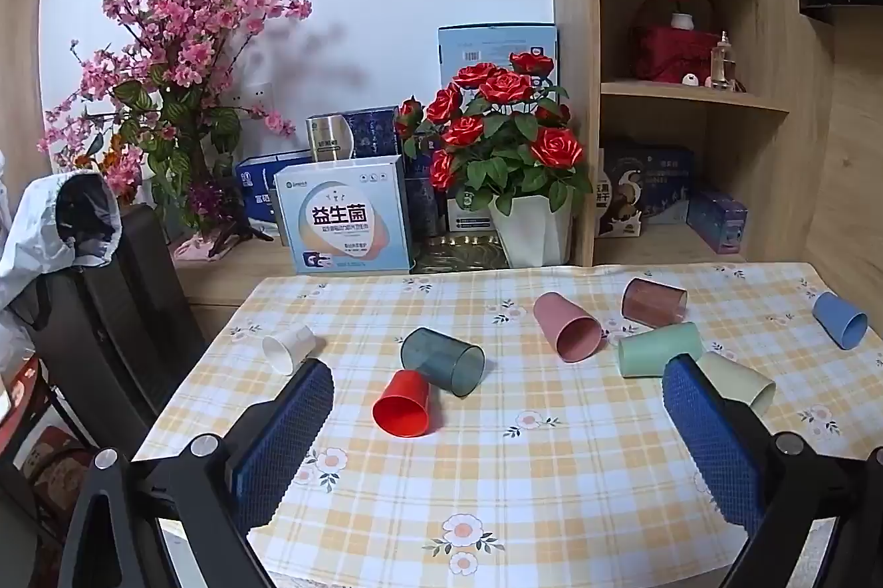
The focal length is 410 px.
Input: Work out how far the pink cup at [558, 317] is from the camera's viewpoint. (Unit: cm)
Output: 55.0
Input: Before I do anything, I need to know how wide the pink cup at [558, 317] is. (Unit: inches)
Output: 2.5
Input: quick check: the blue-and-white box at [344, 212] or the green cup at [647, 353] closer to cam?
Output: green cup
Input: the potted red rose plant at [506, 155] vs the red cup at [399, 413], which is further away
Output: potted red rose plant
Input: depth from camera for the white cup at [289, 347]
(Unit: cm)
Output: 51.8
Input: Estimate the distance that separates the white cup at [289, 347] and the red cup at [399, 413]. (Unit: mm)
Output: 198
